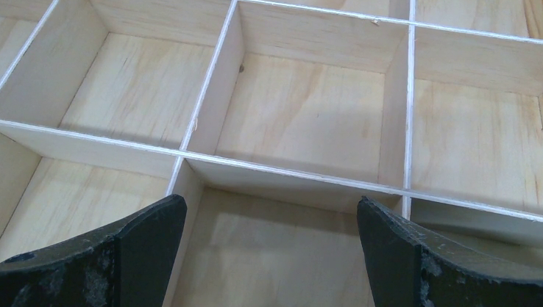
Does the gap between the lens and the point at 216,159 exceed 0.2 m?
no
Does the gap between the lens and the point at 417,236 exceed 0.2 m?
no
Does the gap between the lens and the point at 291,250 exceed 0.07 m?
yes
